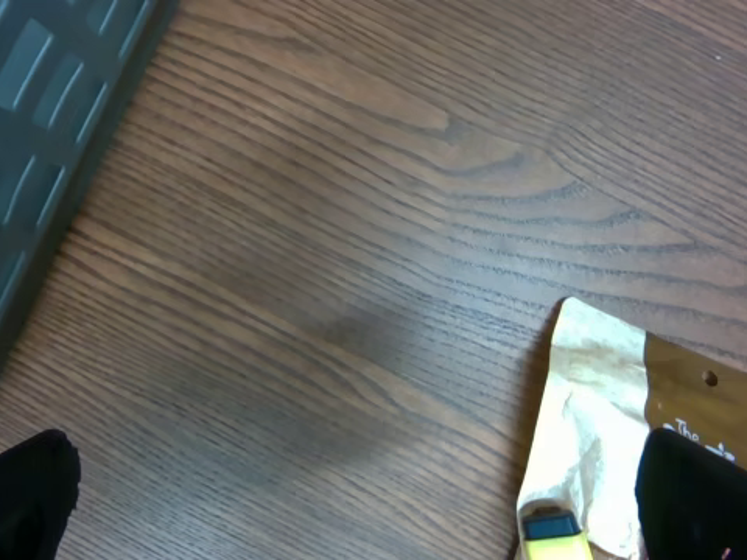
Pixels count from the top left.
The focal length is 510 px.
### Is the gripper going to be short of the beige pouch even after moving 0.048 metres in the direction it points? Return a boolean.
True

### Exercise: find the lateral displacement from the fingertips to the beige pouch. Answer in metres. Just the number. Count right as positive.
0.128

